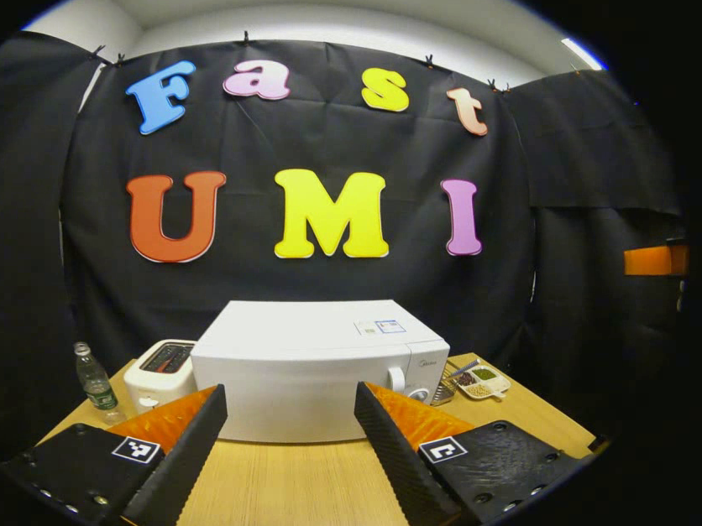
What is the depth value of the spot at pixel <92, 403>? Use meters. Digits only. 0.237
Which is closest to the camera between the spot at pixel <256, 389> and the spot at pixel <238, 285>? spot at pixel <256, 389>
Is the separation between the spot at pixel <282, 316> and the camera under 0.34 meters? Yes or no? No
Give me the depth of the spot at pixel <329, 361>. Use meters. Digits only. 0.342
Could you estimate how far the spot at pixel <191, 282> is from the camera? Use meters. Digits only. 0.633
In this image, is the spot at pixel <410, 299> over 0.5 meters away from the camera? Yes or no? Yes
